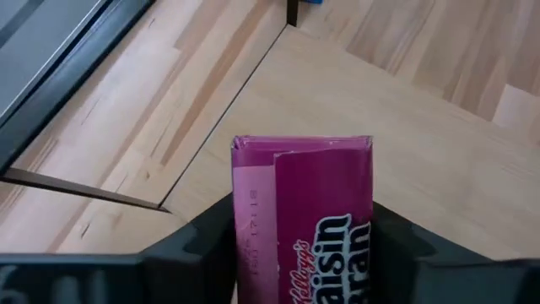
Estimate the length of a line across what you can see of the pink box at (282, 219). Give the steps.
True span ≈ 3.6 cm
Opposite edges: (235, 219), (369, 219)
Span in pixels = 369 − 235 = 134 px
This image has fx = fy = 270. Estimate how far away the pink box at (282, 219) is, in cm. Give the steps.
Distance from the camera = focal length × true span / span in pixels = 270 × 3.6 / 134 = 7.3 cm
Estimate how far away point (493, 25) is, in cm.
30.7
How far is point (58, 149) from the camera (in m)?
0.28
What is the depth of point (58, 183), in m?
0.27
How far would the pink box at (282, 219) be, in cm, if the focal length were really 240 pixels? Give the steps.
Distance from the camera = focal length × true span / span in pixels = 240 × 3.6 / 134 = 6.4 cm
